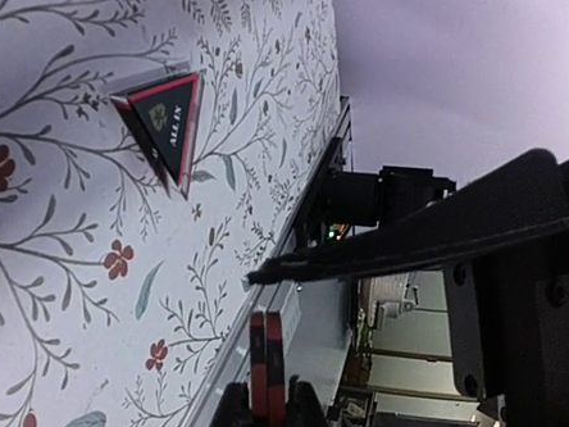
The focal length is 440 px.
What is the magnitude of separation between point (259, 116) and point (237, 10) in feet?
0.262

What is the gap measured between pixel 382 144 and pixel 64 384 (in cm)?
61.8

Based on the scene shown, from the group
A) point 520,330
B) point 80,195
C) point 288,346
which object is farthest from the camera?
point 288,346

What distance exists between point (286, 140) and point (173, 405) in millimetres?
240

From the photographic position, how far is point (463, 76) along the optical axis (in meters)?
0.584

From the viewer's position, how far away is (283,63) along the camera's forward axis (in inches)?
13.99

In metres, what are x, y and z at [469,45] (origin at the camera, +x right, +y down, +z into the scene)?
(0.268, -0.235, 0.556)

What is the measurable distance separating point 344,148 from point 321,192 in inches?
6.58

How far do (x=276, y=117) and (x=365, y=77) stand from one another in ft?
1.083

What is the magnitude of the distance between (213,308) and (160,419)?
0.079 meters

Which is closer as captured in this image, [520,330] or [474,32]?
[520,330]

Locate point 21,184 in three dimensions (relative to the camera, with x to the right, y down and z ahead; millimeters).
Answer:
(-83, -8, 121)

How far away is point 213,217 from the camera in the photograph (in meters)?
0.256

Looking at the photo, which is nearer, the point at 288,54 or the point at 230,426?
the point at 230,426

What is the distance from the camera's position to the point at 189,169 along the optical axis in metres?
0.209

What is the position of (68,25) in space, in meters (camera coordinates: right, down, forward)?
(-0.076, -0.065, 0.130)

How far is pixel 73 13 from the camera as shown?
0.131 meters

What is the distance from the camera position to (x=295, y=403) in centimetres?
8.4

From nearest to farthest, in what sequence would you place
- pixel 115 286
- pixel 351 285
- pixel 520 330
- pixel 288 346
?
1. pixel 520 330
2. pixel 115 286
3. pixel 288 346
4. pixel 351 285

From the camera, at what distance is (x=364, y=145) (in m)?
0.692

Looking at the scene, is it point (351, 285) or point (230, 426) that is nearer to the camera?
point (230, 426)

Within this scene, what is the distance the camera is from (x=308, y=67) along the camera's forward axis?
0.427 m

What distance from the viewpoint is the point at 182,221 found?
0.222 metres
